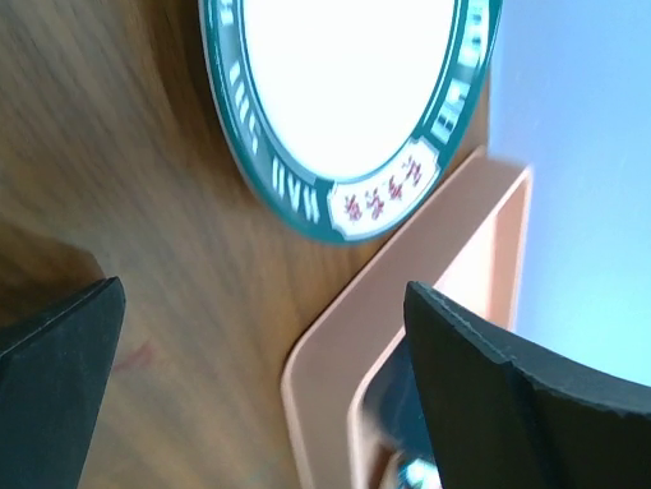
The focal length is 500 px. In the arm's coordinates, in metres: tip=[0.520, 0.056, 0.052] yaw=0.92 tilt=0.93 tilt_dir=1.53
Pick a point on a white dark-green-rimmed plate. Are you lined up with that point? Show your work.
White dark-green-rimmed plate: pixel (350, 14)
Going straight down, the gripper lands at: (181, 257)
Error right in the image: about 0.082 m
Error up in the image: about 0.080 m
Image right, in the arm's axes = (cos(yaw), sin(yaw)) = (cos(0.92), sin(0.92)) = (0.606, 0.796)
Image up, in the arm's axes = (-sin(yaw), cos(yaw)) = (-0.796, 0.606)
Move = error right * image right + error up * image up = 0.082 * (0.606, 0.796) + 0.080 * (-0.796, 0.606) = (-0.014, 0.114) m
Target = tip + move = (0.520, 0.056) + (-0.014, 0.114) = (0.506, 0.170) m
Length of the move = sqrt((-0.014)^2 + 0.114^2) = 0.115 m
Lined up (within 0.02 m)? 0.115 >= 0.02, so no
